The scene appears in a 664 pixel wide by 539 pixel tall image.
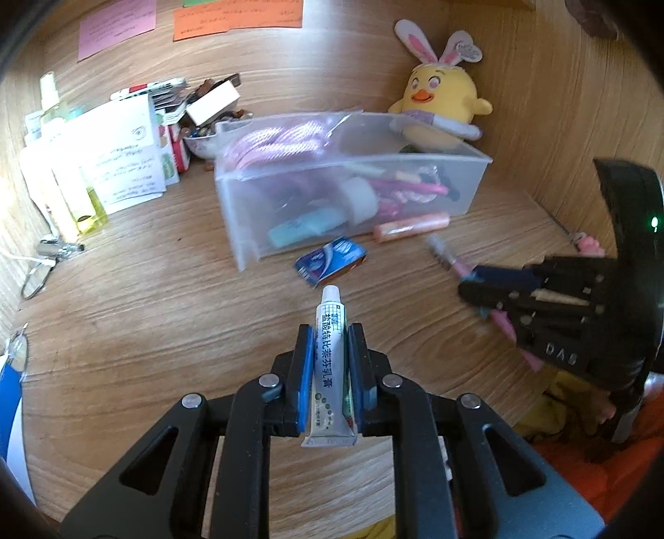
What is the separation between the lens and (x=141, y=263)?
184 millimetres

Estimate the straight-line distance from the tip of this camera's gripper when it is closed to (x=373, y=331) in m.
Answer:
0.04

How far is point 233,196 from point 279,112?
327 millimetres

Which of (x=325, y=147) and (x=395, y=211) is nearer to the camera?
(x=325, y=147)

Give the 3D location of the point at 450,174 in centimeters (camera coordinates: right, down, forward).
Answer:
(10.7, -8.7, 20.5)

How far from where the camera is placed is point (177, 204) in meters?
0.25

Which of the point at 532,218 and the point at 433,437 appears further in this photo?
the point at 532,218

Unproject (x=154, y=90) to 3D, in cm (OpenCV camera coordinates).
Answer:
(-21.4, -21.5, 19.3)

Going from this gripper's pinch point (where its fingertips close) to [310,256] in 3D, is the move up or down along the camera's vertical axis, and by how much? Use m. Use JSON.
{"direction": "up", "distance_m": 0.045}

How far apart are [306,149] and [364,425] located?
13.4 centimetres

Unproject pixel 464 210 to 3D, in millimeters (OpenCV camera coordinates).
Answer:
(147, -67, 256)

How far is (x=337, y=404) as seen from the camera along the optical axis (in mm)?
92

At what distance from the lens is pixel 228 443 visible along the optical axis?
5.0 centimetres

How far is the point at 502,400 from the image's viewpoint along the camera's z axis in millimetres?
120

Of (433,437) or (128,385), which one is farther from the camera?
(128,385)

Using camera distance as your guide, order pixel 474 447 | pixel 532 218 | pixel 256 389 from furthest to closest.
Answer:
1. pixel 532 218
2. pixel 256 389
3. pixel 474 447

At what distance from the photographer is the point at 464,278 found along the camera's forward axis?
182 millimetres

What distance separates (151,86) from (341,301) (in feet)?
1.11

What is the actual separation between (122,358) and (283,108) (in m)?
0.42

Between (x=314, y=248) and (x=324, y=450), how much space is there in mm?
148

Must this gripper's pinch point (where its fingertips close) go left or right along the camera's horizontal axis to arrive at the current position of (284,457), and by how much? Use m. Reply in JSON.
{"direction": "left", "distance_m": 0.024}

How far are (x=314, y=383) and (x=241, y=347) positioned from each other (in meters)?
0.07

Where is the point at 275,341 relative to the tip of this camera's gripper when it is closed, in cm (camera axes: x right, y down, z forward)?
(-3.5, 0.9, 1.8)

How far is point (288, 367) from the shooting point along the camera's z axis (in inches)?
3.65

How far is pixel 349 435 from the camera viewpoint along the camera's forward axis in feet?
0.27

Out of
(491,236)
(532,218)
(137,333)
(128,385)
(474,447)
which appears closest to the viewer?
(474,447)

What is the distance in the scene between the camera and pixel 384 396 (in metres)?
0.08
